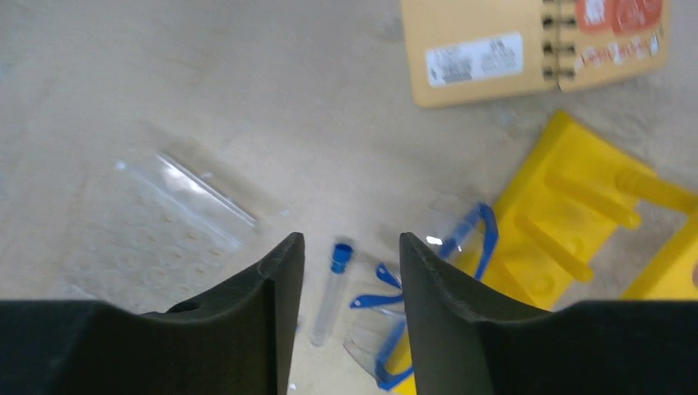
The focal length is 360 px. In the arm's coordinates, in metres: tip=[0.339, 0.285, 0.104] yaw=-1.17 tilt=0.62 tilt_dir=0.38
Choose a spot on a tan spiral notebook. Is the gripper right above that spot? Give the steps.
Tan spiral notebook: at (495, 48)
Going straight down, the gripper lands at: (351, 189)
Offset right in the image ≈ 0.078 m
Offset up in the image ≈ 0.084 m
Image right, in the arm's axes = (cos(yaw), sin(yaw)) = (cos(-1.17), sin(-1.17)) = (0.390, -0.921)
Image up, in the arm's axes = (-sin(yaw), cos(yaw)) = (0.921, 0.390)
Move = offset right × image right + offset up × image up = 0.078 × (0.390, -0.921) + 0.084 × (0.921, 0.390) = (0.108, -0.039) m
Goal = tip + move = (0.339, 0.285) + (0.108, -0.039) = (0.447, 0.246) m
Length of the move = √(0.108² + (-0.039)²) = 0.115 m
Lined up (within 0.02 m)? 0.115 ≥ 0.02, so no
